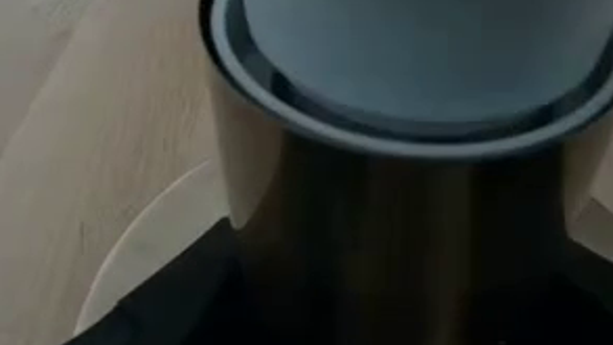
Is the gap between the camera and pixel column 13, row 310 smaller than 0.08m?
No.

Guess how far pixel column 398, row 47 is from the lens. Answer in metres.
Maybe 0.053m.

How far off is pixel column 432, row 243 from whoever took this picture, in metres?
That's 0.062m.

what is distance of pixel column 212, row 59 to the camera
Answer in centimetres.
6.2cm.

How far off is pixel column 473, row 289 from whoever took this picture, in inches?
Around 2.7in.

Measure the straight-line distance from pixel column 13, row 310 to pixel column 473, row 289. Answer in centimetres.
It comes to 9.0cm.

